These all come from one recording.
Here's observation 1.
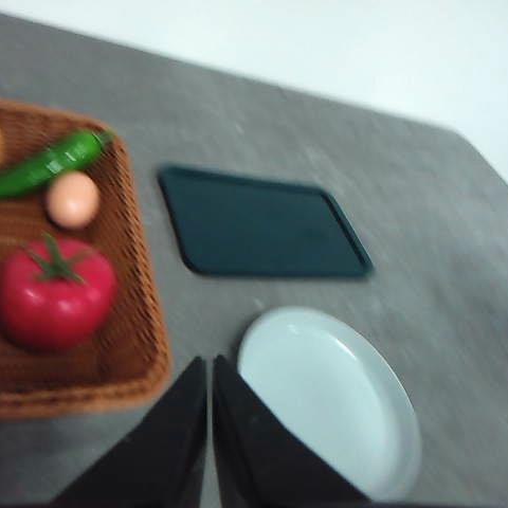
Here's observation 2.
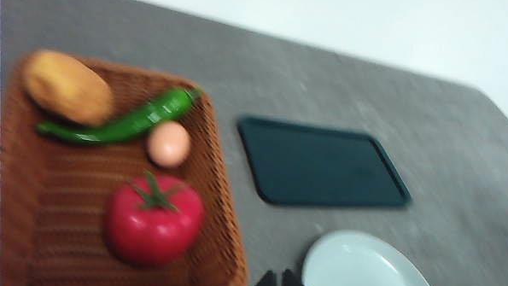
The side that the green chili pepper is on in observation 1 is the left.
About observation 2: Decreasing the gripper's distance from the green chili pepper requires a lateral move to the left.
